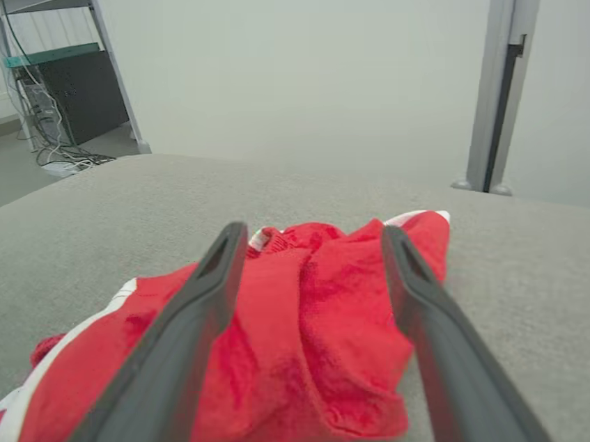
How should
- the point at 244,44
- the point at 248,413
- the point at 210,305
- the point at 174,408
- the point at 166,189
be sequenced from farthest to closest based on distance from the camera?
the point at 244,44 > the point at 166,189 > the point at 248,413 > the point at 210,305 > the point at 174,408

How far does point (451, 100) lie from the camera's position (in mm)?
573

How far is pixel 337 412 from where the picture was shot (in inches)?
5.86

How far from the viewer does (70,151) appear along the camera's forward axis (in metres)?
1.84

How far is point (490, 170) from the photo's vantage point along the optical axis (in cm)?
60.7

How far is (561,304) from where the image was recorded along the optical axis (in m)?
0.21

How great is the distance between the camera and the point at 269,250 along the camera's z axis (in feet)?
0.75

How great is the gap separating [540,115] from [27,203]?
2.549 feet

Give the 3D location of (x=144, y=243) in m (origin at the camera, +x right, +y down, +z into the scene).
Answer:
(-0.145, 0.022, 0.336)

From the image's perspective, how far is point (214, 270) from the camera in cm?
9.2

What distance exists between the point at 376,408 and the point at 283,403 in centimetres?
4.2

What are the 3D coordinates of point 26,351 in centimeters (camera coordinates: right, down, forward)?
(-19.1, 9.3, 24.7)

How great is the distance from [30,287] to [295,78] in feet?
1.93

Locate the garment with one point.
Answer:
(305, 329)

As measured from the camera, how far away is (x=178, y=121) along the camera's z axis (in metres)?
0.97

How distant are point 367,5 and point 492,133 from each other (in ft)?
1.03

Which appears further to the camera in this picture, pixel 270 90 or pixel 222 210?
pixel 270 90

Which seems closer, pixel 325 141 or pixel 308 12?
pixel 308 12
